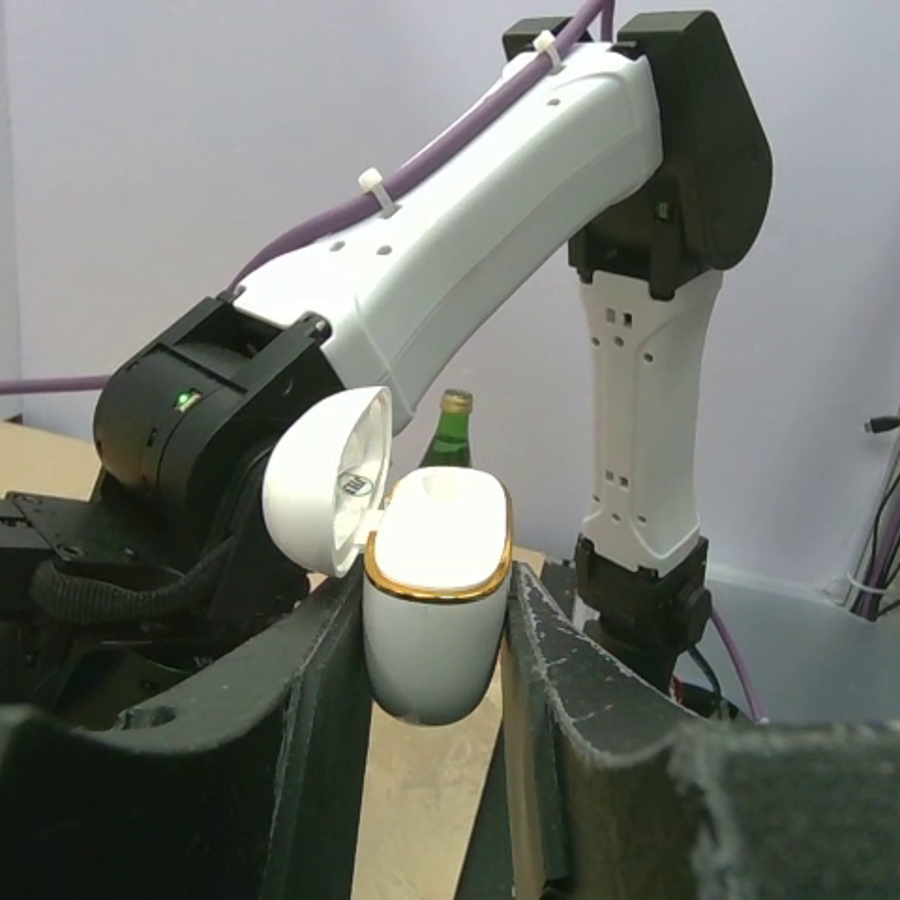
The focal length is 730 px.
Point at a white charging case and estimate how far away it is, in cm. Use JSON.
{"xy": [435, 544], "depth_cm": 11.1}
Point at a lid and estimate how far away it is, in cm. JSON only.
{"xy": [327, 467], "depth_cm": 10.3}
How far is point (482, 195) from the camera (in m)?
0.250
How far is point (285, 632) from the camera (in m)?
0.099
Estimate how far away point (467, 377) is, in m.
0.804
